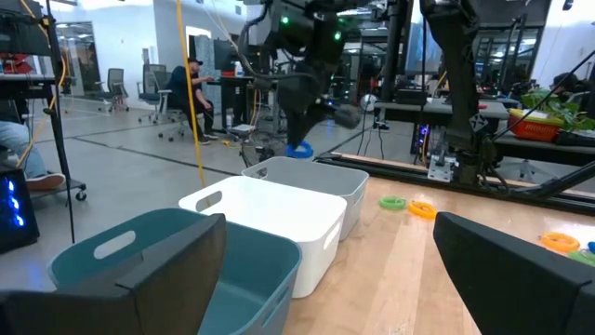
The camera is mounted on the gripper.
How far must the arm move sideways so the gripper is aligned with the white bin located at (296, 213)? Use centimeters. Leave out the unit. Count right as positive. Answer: -1.7
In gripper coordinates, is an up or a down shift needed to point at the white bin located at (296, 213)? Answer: down
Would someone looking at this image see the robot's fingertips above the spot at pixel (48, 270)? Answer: yes
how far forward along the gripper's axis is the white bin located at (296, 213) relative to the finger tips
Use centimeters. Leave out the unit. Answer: 30.7
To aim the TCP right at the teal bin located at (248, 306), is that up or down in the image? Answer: down
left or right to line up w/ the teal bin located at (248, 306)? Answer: left
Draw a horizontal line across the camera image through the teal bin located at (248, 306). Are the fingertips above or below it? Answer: above
